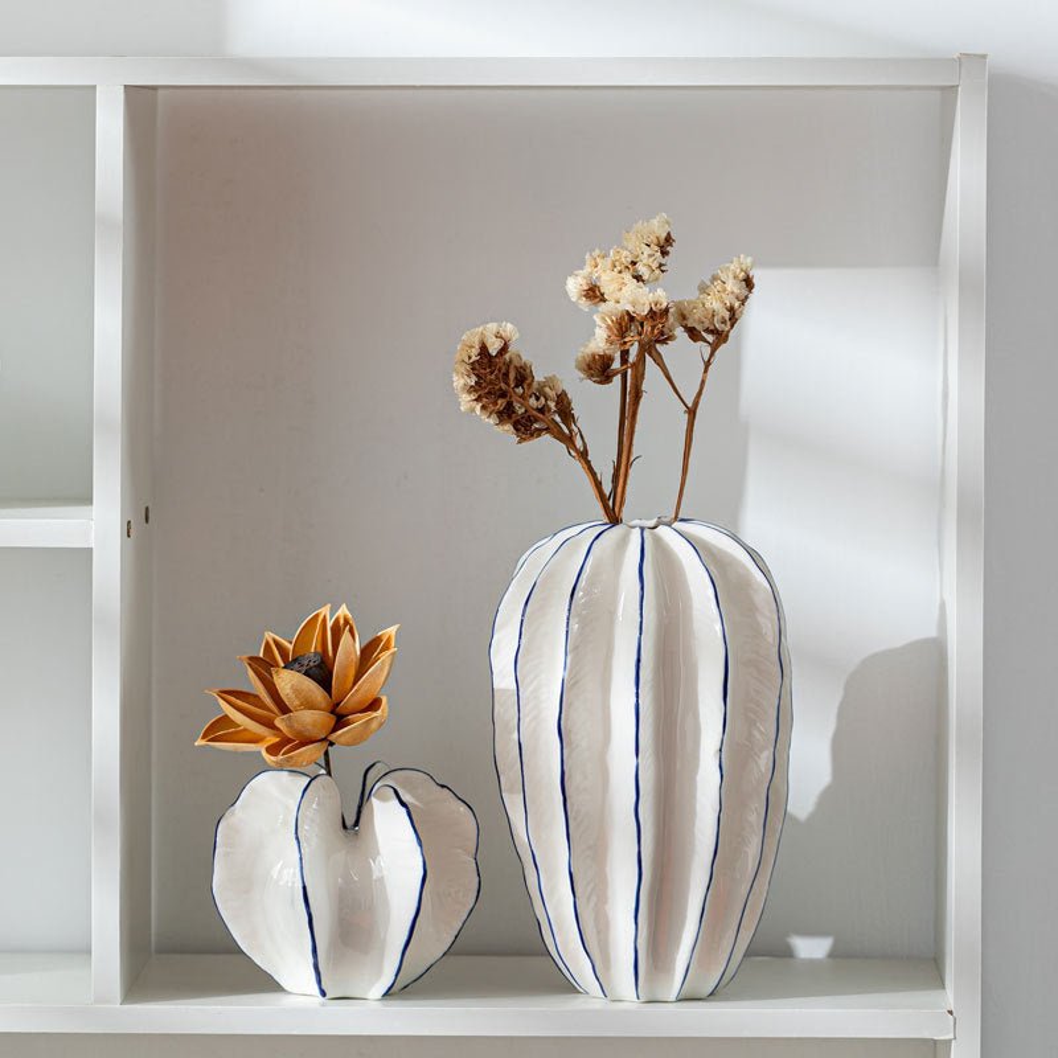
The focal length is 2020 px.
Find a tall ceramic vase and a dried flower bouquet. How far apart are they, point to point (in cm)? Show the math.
Tall ceramic vase: at (644, 750), depth ≈ 103.9 cm
Dried flower bouquet: at (609, 353), depth ≈ 104.9 cm
Offset across the image ≈ 20.5 cm
Depth offset = 104.9 - 103.9 = 1.0 cm
Distance = √(offset across the image² + depth offset²) = √(20.5² + 1.0²) = 20.5 cm
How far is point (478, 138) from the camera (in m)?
1.186
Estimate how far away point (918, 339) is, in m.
1.179
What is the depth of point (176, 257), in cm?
118.7
